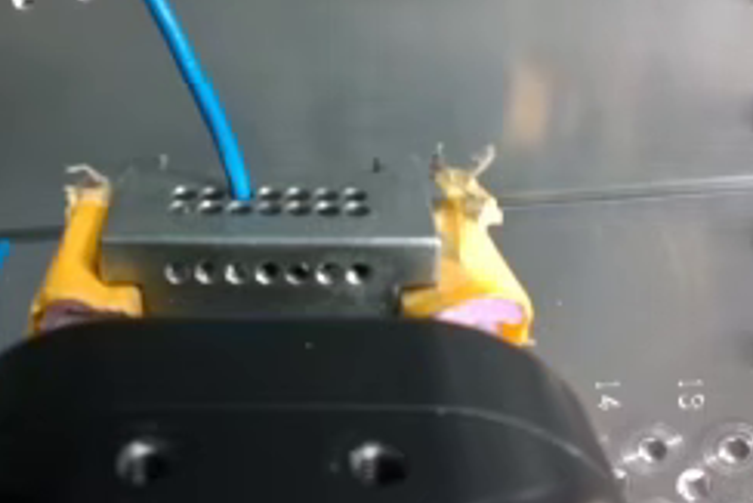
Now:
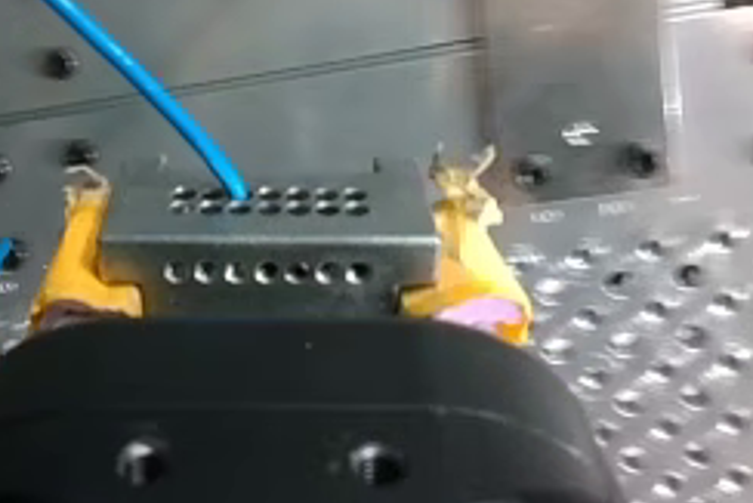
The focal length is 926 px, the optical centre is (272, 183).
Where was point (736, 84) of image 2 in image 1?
out of view
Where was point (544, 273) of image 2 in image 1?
out of view
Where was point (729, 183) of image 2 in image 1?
out of view
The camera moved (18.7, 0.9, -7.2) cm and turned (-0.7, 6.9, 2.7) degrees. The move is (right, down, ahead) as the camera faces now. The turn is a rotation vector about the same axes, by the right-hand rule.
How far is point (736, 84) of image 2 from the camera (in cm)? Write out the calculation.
Match in image 1: out of view, so can't triangulate
Depth by eye ≈ 28.3 cm
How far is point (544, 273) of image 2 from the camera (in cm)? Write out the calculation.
Match in image 1: out of view, so can't triangulate
Depth by eye ≈ 30.5 cm
